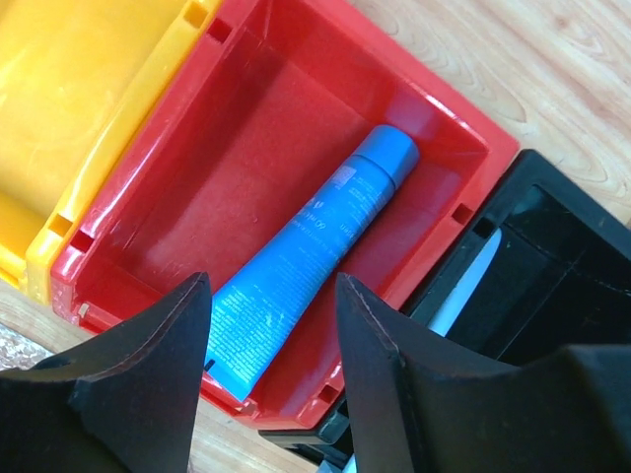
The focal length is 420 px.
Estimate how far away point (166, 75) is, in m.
0.146
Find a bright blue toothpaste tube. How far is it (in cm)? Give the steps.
Location: (264, 298)
Endpoints: (210, 373), (390, 126)
Span in pixels = sqrt((390 - 210)^2 + (373 - 126)^2) = 306 px
True span: about 14.7 cm
Depth = focal length * true span / span in pixels = 420 * 14.7 / 306 = 20.2 cm
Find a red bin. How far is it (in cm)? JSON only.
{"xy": [297, 76], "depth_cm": 22.2}
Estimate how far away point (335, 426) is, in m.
0.172
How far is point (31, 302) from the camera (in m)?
0.236
